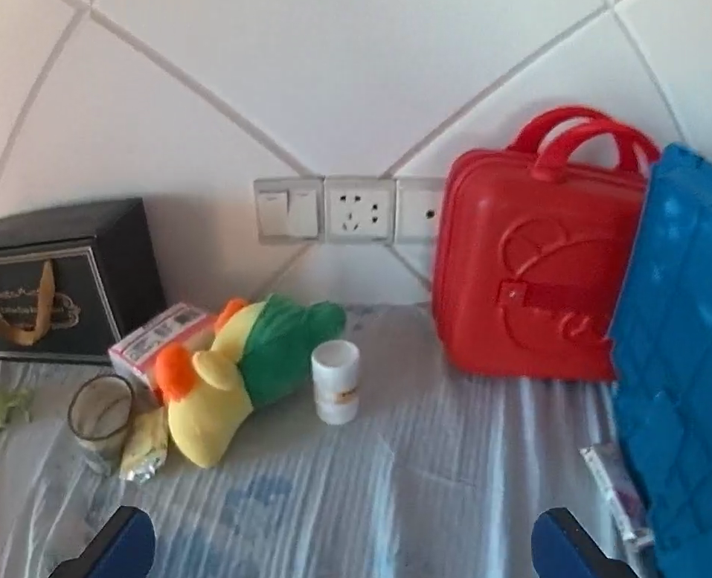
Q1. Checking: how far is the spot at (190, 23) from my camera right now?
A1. 16.5in

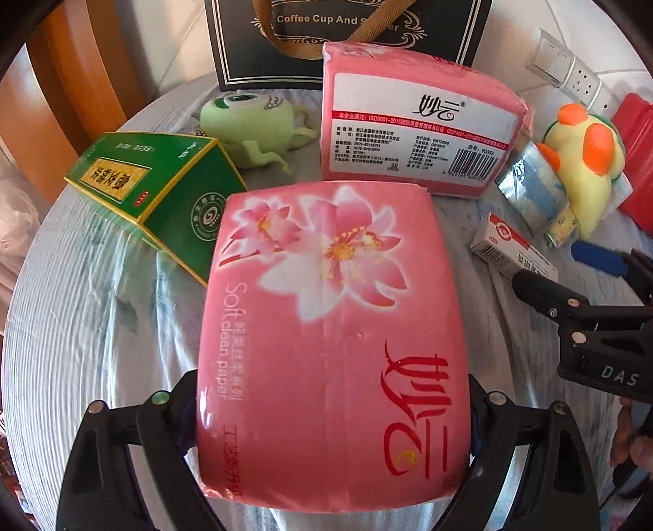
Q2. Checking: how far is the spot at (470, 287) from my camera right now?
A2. 5.1in

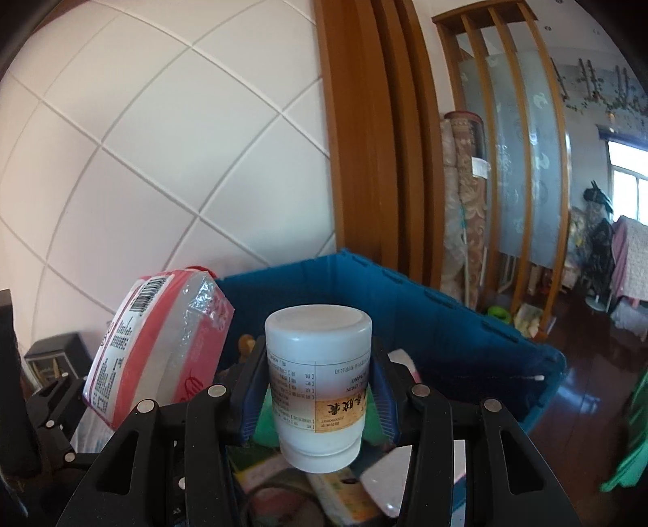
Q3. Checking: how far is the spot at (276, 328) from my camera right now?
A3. 3.5in

